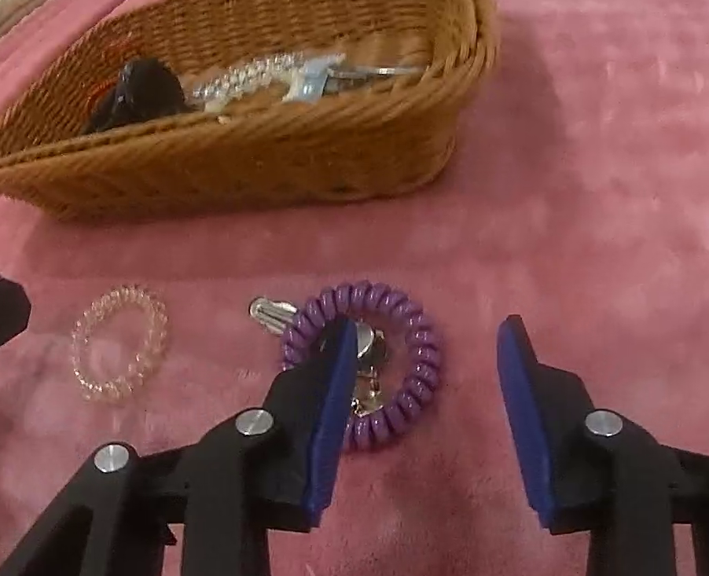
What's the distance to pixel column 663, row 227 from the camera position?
5.8 in

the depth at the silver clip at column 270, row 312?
6.8 in

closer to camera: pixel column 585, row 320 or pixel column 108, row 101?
Pixel column 585, row 320

